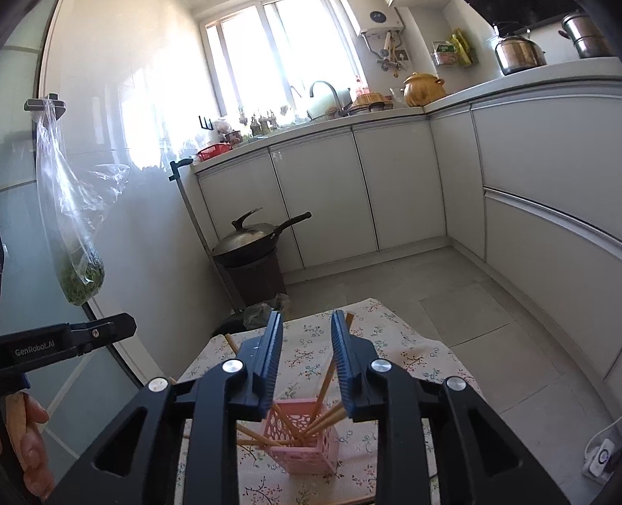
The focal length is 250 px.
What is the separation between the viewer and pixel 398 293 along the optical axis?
103.4 centimetres

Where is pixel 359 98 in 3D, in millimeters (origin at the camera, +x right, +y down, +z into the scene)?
(274, -866, 1182)

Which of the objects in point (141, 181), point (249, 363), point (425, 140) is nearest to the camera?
point (249, 363)

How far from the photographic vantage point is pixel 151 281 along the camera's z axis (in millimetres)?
693

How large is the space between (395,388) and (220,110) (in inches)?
79.46

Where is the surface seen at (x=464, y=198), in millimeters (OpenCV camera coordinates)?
(677, -240, 930)

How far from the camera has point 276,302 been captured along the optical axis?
990 millimetres

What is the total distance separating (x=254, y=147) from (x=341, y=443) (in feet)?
3.79

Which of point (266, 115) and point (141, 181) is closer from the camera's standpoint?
point (141, 181)

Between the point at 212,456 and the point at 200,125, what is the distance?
1.61m

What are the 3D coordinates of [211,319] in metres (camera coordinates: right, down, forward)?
(-0.437, 0.290, 1.001)

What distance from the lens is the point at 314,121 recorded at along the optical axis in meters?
1.42

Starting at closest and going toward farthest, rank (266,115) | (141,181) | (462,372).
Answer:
(462,372) → (141,181) → (266,115)

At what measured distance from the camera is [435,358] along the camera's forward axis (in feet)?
1.21

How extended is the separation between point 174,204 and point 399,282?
106.1 centimetres

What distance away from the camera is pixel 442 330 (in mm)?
742

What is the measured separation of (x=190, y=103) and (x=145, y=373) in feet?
4.67

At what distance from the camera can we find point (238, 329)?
94.6 centimetres

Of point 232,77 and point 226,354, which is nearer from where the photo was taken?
point 226,354

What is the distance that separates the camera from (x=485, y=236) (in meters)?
0.82

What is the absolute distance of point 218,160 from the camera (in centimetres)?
109.9

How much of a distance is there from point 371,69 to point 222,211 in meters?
1.39

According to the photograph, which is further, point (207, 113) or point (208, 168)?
point (207, 113)
